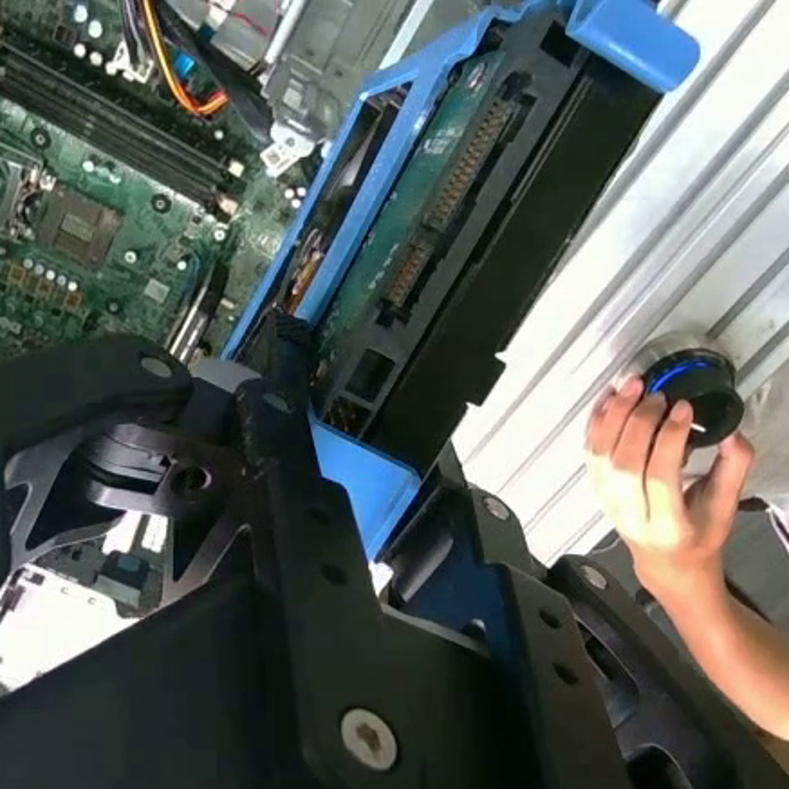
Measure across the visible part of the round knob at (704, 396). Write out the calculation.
True size: about 7.3 cm
Endpoints: (659, 341), (732, 430)
Apparent size = sqrt((732 - 659)^2 + (430 - 341)^2) = 115 px
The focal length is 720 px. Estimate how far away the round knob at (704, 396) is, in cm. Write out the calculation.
Distance = focal length * true size / apparent size = 720 * 7.3 / 115 = 45.7 cm
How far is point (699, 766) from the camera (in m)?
0.090
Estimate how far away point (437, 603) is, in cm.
11.5
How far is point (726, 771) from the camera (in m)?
0.087
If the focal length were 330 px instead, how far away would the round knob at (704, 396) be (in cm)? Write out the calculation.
Distance = focal length * true size / apparent size = 330 * 7.3 / 115 = 20.9 cm
